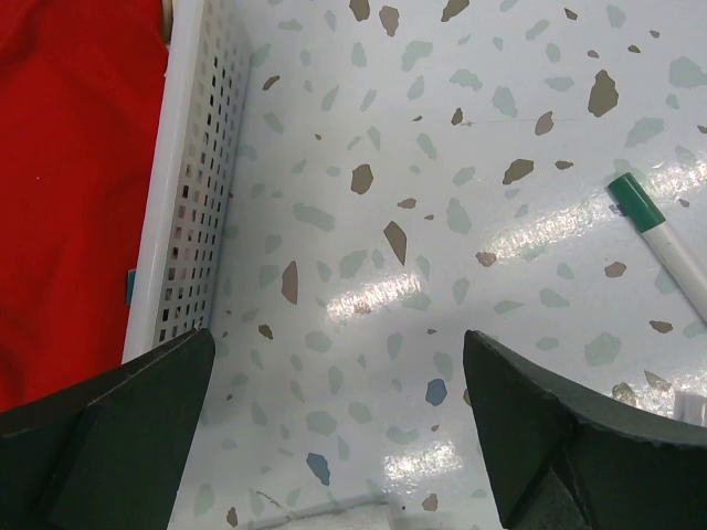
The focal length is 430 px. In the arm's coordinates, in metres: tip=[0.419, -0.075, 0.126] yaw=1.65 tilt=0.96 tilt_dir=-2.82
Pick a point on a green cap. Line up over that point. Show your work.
Green cap: at (626, 190)
Spot straight below the gripper: (406, 323)
Gap right in the picture ≈ 0.117 m
Gap up in the picture ≈ 0.070 m
Picture right, in the arm's axes = (cos(yaw), sin(yaw)) = (cos(1.65), sin(1.65)) = (-0.079, 0.997)
Picture up, in the arm's axes = (-sin(yaw), cos(yaw)) = (-0.997, -0.079)
Move = gap right · picture right + gap up · picture up = 0.117 · (-0.079, 0.997) + 0.070 · (-0.997, -0.079) = (-0.079, 0.111) m
Goal = tip + move = (0.419, -0.075) + (-0.079, 0.111) = (0.340, 0.036) m
Length of the move = √((-0.079)² + 0.111²) = 0.136 m
Lined up to begin with (within 0.02 m)? 0.136 ≥ 0.02, so no
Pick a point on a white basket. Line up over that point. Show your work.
White basket: at (210, 54)
Spot straight below the gripper: (406, 323)
Gap right in the picture ≈ -0.086 m
Gap up in the picture ≈ 0.141 m
Picture right, in the arm's axes = (cos(yaw), sin(yaw)) = (cos(1.65), sin(1.65)) = (-0.079, 0.997)
Picture up, in the arm's axes = (-sin(yaw), cos(yaw)) = (-0.997, -0.079)
Move = gap right · picture right + gap up · picture up = -0.086 · (-0.079, 0.997) + 0.141 · (-0.997, -0.079) = (-0.134, -0.097) m
Goal = tip + move = (0.419, -0.075) + (-0.134, -0.097) = (0.285, -0.172) m
Length of the move = √((-0.134)² + (-0.097)²) = 0.165 m
Lined up to begin with (within 0.02 m)? 0.165 ≥ 0.02, so no
